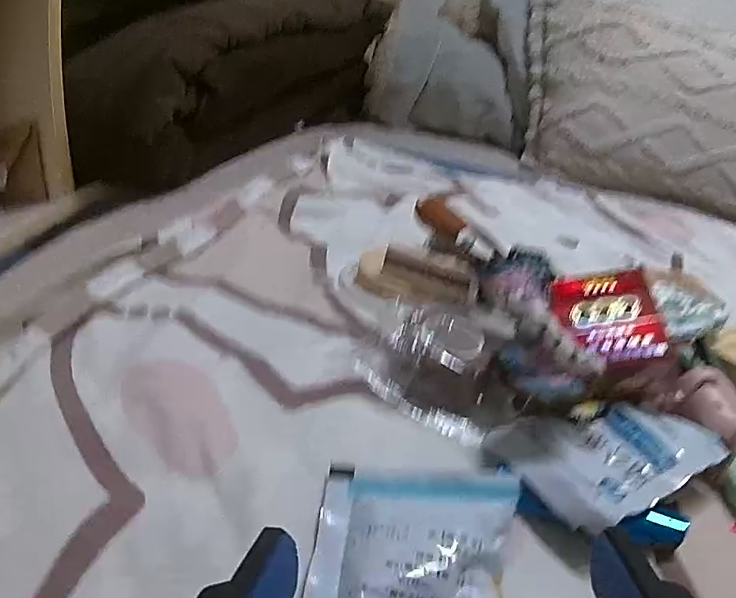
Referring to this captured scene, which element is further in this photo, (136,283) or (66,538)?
(136,283)

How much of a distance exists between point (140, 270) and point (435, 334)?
0.173m

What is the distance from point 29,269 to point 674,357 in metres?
0.454

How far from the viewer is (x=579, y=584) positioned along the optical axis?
140 millimetres

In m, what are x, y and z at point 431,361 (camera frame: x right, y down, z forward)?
(0.027, 0.026, 0.211)

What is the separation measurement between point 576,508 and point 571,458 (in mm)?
23

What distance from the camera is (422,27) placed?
798 mm

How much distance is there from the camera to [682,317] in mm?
249

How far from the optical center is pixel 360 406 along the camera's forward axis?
0.689 ft

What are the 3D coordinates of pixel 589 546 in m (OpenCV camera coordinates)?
(0.080, 0.088, 0.154)

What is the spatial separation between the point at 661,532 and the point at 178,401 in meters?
0.198

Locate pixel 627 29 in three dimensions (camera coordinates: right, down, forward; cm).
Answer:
(38.7, -46.4, 66.2)

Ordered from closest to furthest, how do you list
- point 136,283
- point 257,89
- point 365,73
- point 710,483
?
point 710,483 → point 136,283 → point 257,89 → point 365,73

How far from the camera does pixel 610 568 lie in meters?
0.084

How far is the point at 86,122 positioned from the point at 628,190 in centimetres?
74.0

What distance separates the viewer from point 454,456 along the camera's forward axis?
0.190 m

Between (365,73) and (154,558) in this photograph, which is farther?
(365,73)

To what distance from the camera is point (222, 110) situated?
0.529 metres

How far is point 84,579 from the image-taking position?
12.3 cm

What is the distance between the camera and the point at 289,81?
2.123 ft

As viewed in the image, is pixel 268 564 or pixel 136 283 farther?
pixel 136 283

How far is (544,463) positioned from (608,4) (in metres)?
0.817

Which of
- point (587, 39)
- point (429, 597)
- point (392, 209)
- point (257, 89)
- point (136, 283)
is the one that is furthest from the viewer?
point (587, 39)
